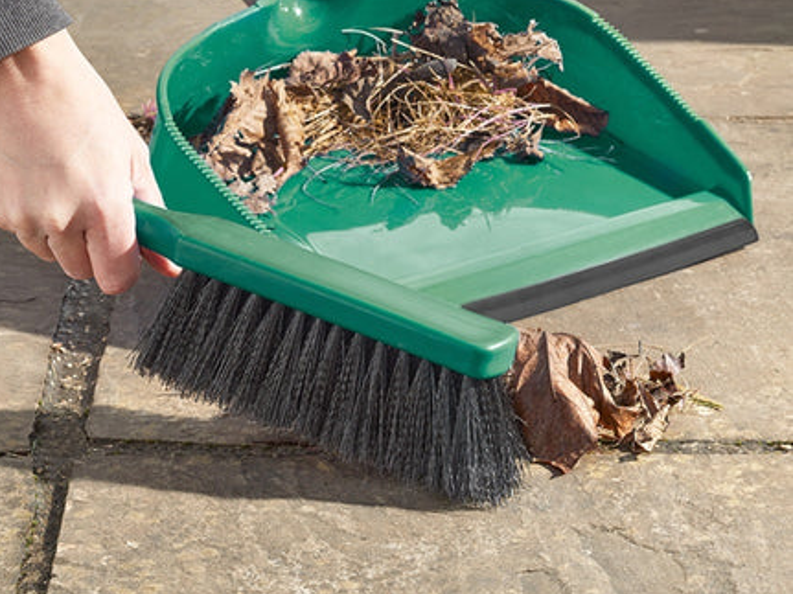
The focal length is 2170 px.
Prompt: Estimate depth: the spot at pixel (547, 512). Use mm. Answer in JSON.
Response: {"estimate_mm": 1122}

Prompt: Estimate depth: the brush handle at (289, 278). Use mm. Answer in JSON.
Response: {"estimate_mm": 1106}

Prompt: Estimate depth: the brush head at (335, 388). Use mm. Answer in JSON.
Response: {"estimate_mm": 1129}

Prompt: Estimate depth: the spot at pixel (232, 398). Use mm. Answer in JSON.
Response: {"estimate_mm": 1152}

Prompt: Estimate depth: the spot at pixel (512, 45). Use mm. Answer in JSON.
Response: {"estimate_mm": 1433}

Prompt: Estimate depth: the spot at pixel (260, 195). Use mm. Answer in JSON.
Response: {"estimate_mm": 1338}

